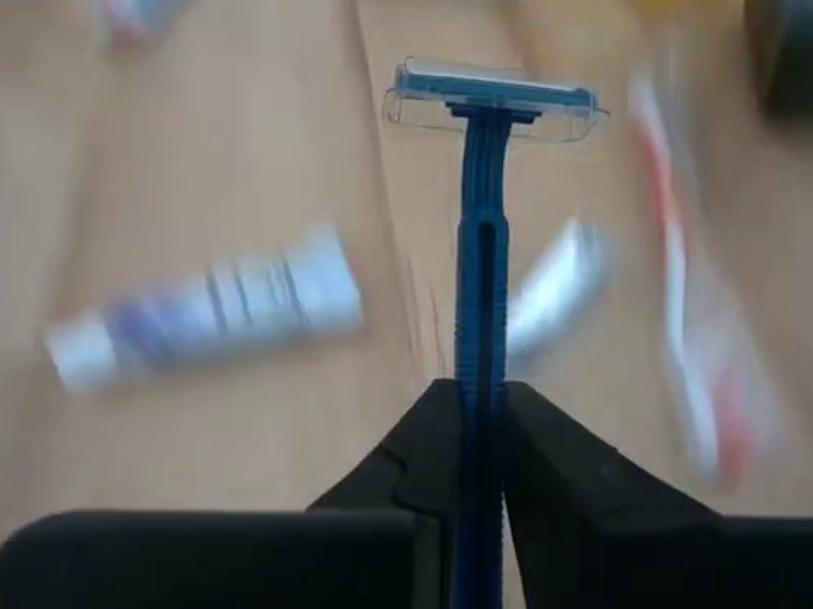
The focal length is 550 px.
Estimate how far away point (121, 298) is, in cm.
21.0
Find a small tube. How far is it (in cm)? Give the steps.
Pixel: (258, 303)
Endpoints: (60, 374), (350, 276)
Size in pixels = sqrt((350 - 60)^2 + (374 - 276)^2) = 306 px
True size ≈ 9.9 cm
Depth = focal length * true size / size in pixels = 550 * 9.9 / 306 = 17.8 cm
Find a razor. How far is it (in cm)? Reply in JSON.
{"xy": [495, 104], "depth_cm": 11.2}
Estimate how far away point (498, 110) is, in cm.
11.2
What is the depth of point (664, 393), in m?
0.170
